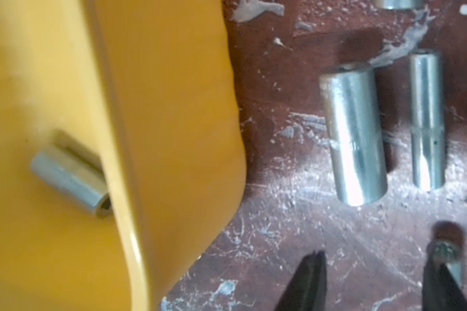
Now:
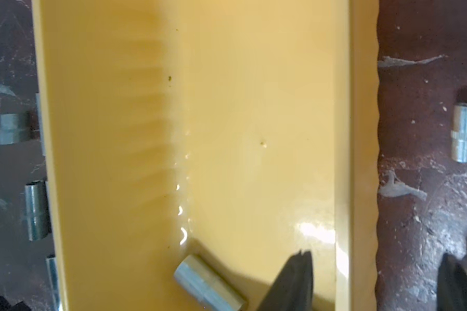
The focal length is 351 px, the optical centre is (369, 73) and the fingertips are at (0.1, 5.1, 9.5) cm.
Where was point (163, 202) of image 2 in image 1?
[6, 86]
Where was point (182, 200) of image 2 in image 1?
[33, 83]
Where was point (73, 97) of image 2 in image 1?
out of view
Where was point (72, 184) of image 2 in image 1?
out of view
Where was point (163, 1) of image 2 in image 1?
out of view
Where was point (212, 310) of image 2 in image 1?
[73, 197]
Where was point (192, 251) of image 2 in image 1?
[57, 143]
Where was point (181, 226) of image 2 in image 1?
[38, 115]
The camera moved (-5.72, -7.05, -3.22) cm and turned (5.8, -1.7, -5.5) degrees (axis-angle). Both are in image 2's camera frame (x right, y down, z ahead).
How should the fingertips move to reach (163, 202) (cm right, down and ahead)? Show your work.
Same point in image 1: (6, 86)
Lens distortion: small
Without the rotation = (6, 86) rotated by (-5.8, 1.7, 5.5) degrees = (24, 87)
Parallax in x = 24 - 163 = -139 px
Pixels from centre = 24 - 369 = -345 px
Depth = (focal length × move right - pixels from centre × move ahead) / parallax = (351 × (-5.72) - (-345) × (-3.22)) / (-139) = (-2007.72 - 1110.9) / (-139) = -3118.62 / (-139) = 22.4 cm
Right of the camera ≈ -13.2 cm
Down from the camera ≈ 7.7 cm
From the fingertips = (right, down, depth) - fingertips = (-13.2, 7.7, 22.4) - (0.1, 5.1, 9.5) = (-13.3, 2.6, 12.9) cm
Between the fingers? no
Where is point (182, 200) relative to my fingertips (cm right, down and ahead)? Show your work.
Same point in image 1: (33, 83)
Lens distortion: small
Without the rotation = (33, 83) rotated by (-5.8, 1.7, 5.5) degrees = (50, 87)
Parallax in x = 50 - 182 = -132 px
Pixels from centre = 50 - 369 = -319 px
Depth = (focal length × move right - pixels from centre × move ahead) / parallax = (351 × (-5.72) - (-319) × (-3.22)) / (-132) = (-2007.72 - 1027.18) / (-132) = -3034.9 / (-132) = 23.0 cm
Right of the camera ≈ -12.3 cm
Down from the camera ≈ 7.8 cm
From the fingertips = (right, down, depth) - fingertips = (-12.3, 7.8, 23.0) - (0.1, 5.1, 9.5) = (-12.4, 2.7, 13.5) cm
Between the fingers? no
